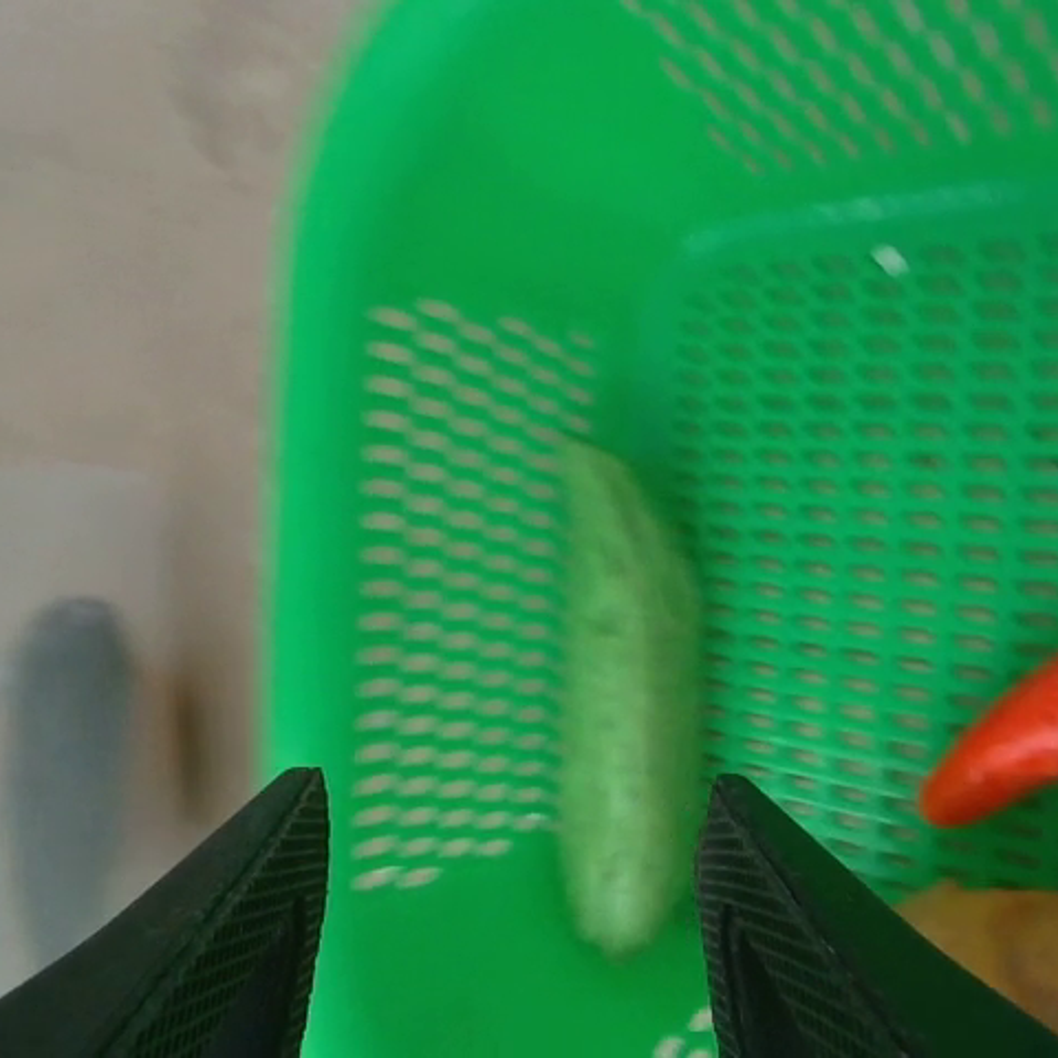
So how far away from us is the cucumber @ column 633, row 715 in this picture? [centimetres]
Roughly 20.5 cm.
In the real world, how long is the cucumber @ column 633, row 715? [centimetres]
Around 11.5 cm, longest side.
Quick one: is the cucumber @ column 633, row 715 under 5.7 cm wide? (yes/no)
Yes
